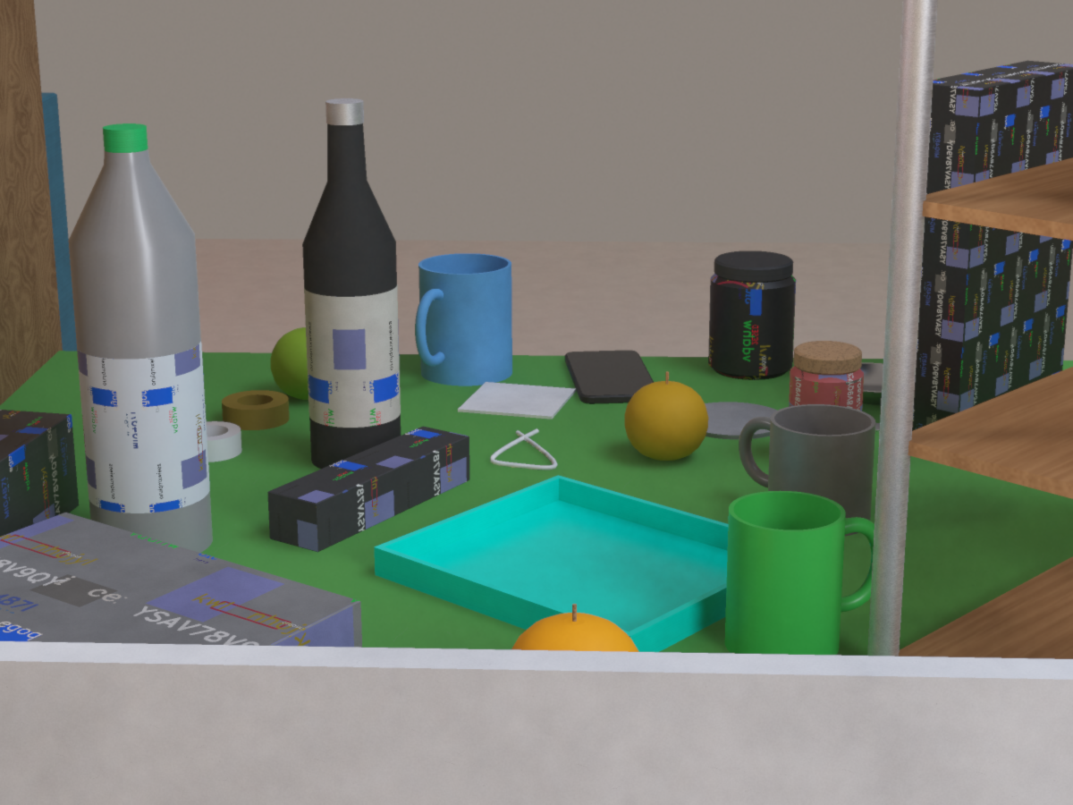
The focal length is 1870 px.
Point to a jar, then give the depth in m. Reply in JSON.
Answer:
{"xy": [752, 315], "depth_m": 1.771}

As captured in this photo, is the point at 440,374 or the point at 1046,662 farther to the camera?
the point at 440,374

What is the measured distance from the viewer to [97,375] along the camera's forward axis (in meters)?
1.32

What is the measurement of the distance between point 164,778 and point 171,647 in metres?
0.06

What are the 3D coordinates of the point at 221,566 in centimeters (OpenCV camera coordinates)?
(-20.2, 10.5, 119.6)

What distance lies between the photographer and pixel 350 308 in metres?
1.50

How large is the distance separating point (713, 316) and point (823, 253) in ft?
13.05

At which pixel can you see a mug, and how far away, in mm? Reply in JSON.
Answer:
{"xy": [816, 455], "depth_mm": 1383}

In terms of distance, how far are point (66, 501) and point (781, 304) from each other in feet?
2.30

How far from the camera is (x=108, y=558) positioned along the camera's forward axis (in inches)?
47.64

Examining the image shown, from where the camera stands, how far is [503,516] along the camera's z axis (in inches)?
56.06

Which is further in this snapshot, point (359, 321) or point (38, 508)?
point (359, 321)

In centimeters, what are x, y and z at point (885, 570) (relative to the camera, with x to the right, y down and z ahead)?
(21.5, 10.3, 115.1)

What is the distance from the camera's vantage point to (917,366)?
161.3cm

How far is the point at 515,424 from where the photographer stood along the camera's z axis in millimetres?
1666

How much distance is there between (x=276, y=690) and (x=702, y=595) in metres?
0.49

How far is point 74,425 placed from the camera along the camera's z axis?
166.8cm

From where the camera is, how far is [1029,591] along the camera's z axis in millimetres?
1280

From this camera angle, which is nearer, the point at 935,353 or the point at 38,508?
the point at 38,508
